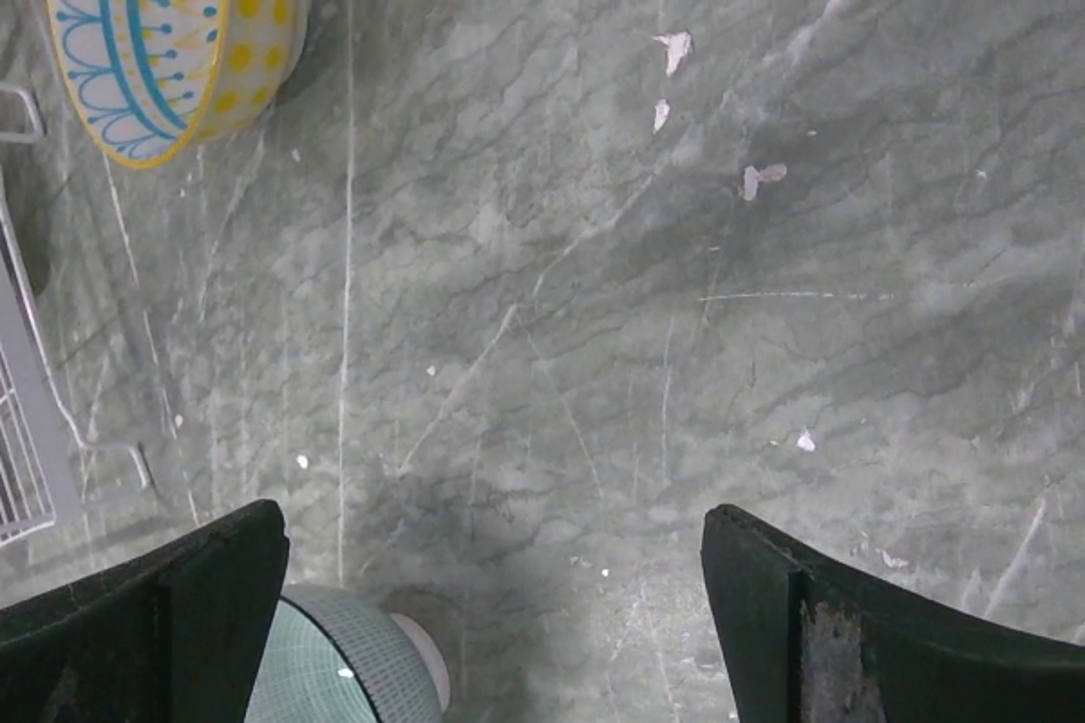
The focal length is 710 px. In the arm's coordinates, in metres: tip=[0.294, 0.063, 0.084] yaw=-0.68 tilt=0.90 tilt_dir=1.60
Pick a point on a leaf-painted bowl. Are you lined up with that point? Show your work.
Leaf-painted bowl: pixel (163, 73)
Spot straight below the gripper: (673, 438)
Offset right in the picture ≈ -0.222 m
Offset up in the picture ≈ 0.123 m
Picture right, in the arm's axes = (cos(yaw), sin(yaw)) = (cos(-0.68), sin(-0.68)) = (0.778, -0.629)
Picture up, in the arm's axes = (-sin(yaw), cos(yaw)) = (0.629, 0.778)
Move = offset right × picture right + offset up × picture up = -0.222 × (0.778, -0.629) + 0.123 × (0.629, 0.778) = (-0.095, 0.235) m
Goal = tip + move = (0.294, 0.063) + (-0.095, 0.235) = (0.199, 0.298) m
Length of the move = √((-0.095)² + 0.235²) = 0.253 m
Lined up (within 0.02 m)? 0.253 ≥ 0.02, so no
